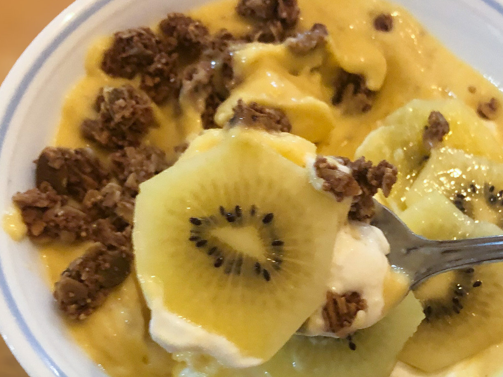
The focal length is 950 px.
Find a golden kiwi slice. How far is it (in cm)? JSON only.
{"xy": [234, 244], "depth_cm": 20.1}
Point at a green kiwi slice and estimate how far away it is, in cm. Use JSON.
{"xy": [456, 292], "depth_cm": 22.2}
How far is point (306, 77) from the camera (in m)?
0.244
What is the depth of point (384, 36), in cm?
25.2
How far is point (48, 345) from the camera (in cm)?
21.1
